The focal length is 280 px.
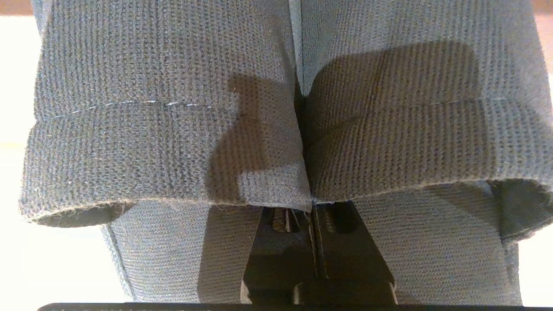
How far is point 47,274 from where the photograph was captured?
9.10 inches

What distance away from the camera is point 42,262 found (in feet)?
0.76

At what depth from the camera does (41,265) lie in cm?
23.1

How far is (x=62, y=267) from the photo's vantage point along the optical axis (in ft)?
0.76
